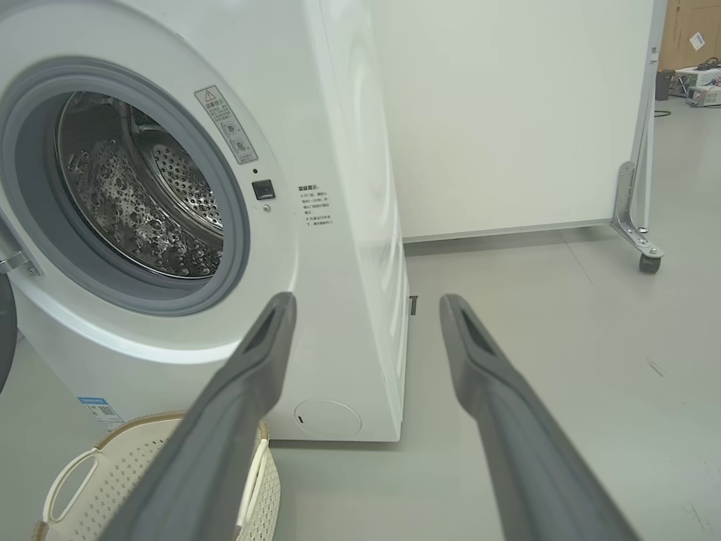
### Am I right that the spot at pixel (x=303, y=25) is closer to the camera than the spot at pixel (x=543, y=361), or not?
yes

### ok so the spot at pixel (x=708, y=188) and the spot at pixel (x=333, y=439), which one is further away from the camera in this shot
It's the spot at pixel (x=708, y=188).

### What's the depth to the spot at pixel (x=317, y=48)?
Around 308 millimetres.

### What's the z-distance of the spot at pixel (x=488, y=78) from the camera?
Maybe 822 millimetres.

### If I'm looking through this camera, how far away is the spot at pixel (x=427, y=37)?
It's roughly 788 millimetres from the lens.

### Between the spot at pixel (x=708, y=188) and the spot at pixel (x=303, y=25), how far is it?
Around 1457 millimetres.

